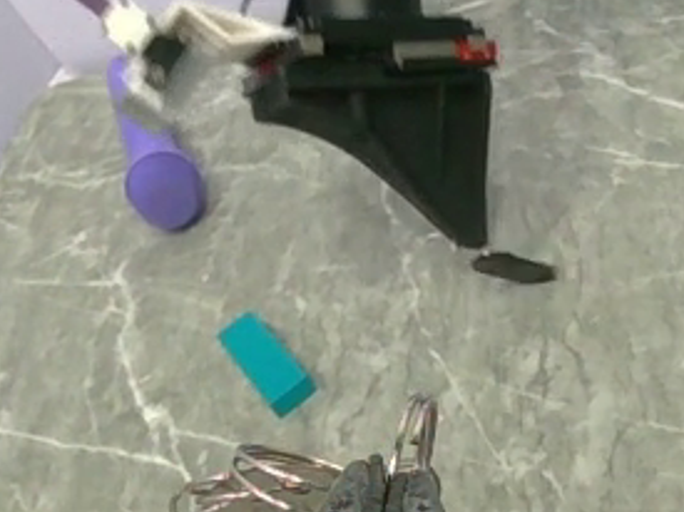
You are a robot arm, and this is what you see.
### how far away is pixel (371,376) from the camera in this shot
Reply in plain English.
The depth is 22 inches.

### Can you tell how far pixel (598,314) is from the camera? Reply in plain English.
Roughly 20 inches.

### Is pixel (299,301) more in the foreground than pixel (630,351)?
No.

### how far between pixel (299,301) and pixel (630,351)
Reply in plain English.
I get 8 inches.

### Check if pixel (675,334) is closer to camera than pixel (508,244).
Yes.

